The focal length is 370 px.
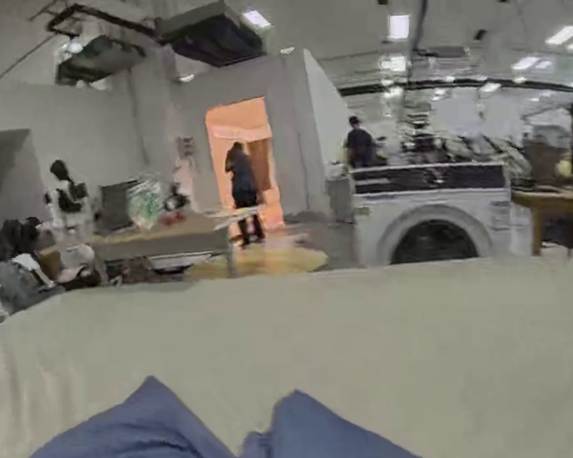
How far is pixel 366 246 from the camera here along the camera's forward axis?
1352mm

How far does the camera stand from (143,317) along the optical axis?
844 millimetres

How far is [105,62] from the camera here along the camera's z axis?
5.147m

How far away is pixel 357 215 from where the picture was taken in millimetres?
1342

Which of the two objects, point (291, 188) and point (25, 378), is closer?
point (25, 378)

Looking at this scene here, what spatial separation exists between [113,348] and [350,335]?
1.563ft

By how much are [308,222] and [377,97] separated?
3.348 meters

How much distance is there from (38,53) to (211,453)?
676.7cm

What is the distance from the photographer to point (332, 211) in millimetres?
6232

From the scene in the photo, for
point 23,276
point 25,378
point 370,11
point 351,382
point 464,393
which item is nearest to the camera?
point 464,393

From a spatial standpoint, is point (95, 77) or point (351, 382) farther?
point (95, 77)

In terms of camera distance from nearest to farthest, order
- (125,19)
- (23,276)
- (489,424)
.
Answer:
(489,424), (23,276), (125,19)

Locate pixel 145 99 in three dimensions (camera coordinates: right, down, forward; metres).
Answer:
(-2.324, -2.333, 5.860)

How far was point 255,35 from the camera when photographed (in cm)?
576.7

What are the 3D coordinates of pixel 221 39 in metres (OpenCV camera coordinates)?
(-0.913, -2.929, 5.171)

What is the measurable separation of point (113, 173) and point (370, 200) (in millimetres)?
5172

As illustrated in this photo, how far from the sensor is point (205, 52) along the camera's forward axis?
542.6 centimetres

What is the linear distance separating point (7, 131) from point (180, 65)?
327.3cm

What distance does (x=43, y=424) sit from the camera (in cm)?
39.5

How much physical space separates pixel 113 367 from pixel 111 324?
0.289 metres

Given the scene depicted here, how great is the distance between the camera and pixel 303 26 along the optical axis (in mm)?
7041

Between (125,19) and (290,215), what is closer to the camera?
(125,19)

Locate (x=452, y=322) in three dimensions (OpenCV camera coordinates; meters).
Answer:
(0.294, 0.150, 0.588)
